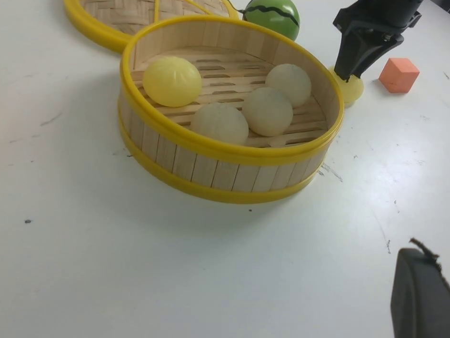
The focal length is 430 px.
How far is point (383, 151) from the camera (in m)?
0.518
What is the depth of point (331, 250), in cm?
39.1
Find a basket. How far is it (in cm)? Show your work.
Pixel: (256, 172)
Endpoints: (121, 92), (338, 129)
Apparent size = sqrt((338 - 121)^2 + (129 - 92)^2) = 220 px
True size: about 19.7 cm
Depth = focal length * true size / apparent size = 430 * 19.7 / 220 = 38.5 cm
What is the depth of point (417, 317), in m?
0.087
